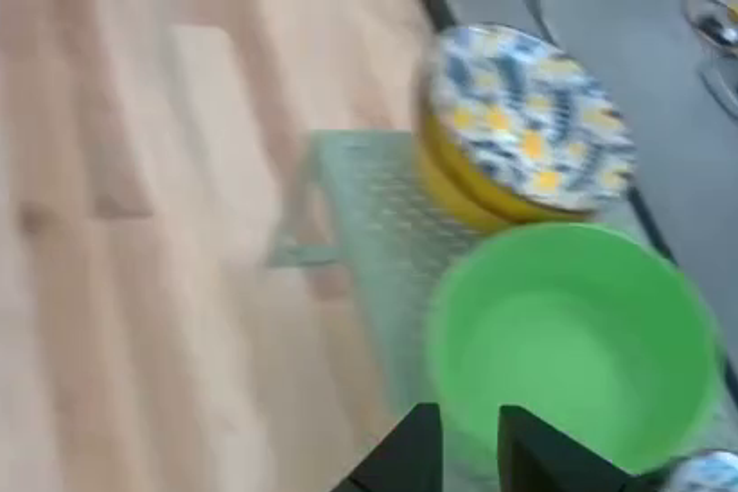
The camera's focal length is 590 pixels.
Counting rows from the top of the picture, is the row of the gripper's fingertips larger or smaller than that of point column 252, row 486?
The row number is smaller for the gripper's fingertips.
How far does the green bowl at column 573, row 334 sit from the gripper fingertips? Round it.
About 19 centimeters.
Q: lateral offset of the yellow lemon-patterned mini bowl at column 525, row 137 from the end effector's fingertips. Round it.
4 centimeters to the right to line up with the yellow lemon-patterned mini bowl at column 525, row 137.
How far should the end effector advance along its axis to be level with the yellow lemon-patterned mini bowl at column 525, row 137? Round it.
Approximately 21 centimeters.
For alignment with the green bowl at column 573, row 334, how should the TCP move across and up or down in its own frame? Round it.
The alignment correction needed for the green bowl at column 573, row 334 in the gripper frame is 7 centimeters to the right and 5 centimeters down.
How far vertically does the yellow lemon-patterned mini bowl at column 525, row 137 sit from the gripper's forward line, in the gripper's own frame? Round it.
4 centimeters up in the wrist view.
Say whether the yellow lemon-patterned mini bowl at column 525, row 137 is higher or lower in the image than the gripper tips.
In the image, the yellow lemon-patterned mini bowl at column 525, row 137 appears higher than the gripper tips.
